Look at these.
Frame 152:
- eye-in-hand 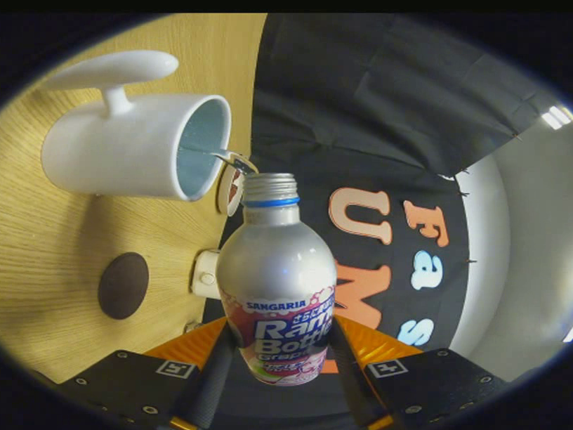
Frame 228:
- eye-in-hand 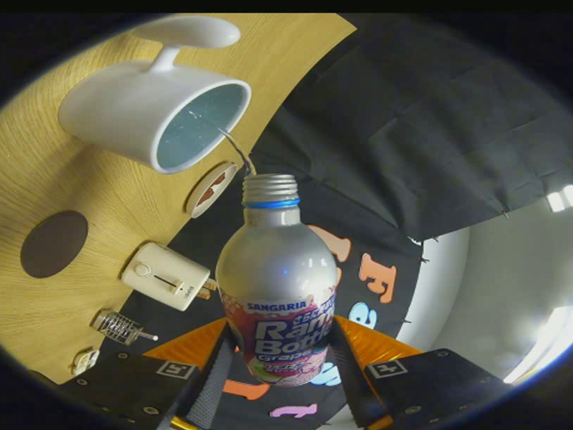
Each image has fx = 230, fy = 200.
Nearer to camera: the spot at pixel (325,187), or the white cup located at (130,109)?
the white cup located at (130,109)

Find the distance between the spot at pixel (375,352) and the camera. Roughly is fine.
about 8 cm

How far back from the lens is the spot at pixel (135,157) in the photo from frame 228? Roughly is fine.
about 9 cm

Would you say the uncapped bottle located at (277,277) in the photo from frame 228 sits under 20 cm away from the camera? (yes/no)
yes

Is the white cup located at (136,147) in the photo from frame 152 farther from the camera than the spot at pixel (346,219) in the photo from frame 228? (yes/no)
no

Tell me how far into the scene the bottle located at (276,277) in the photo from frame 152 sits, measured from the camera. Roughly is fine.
about 9 cm

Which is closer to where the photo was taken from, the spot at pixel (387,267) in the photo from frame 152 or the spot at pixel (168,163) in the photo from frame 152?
the spot at pixel (168,163) in the photo from frame 152

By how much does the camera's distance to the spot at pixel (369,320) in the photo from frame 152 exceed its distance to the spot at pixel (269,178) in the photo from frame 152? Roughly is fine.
about 71 cm

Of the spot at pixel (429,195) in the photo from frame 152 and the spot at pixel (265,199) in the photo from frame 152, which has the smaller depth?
the spot at pixel (265,199) in the photo from frame 152

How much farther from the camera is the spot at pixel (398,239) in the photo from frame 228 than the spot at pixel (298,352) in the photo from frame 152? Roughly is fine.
103 cm

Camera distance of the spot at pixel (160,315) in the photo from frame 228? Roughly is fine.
about 66 cm

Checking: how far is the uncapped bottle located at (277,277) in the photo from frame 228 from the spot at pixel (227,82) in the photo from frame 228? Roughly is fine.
about 10 cm

